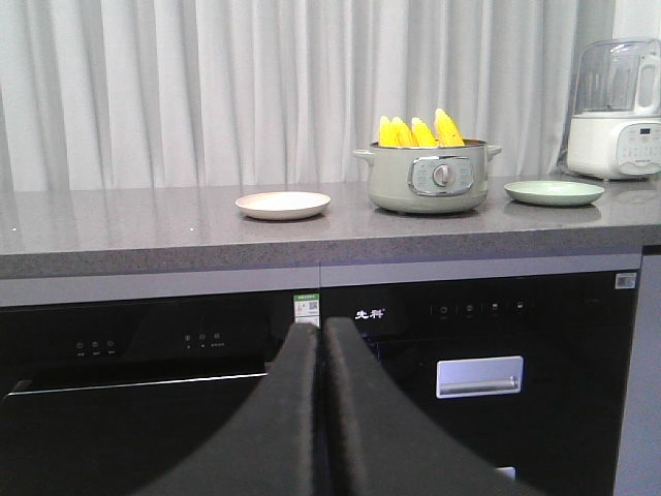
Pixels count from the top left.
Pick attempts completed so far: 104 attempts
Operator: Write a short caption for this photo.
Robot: Kitchen items sit on a speckled countertop above dark cabinetry, with pale curtains behind.
Operator: i need the depth for the pale green electric pot at (429, 179)
Report lengths in centimetres. Round it. Reply in plain English.
Robot: 95 centimeters from the camera.
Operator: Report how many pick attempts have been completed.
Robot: 104 attempts
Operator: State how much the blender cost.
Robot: Can't tell from the photo
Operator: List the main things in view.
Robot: Two plates, a pot, yellow objects, a blender, a countertop, cabinets, curtains
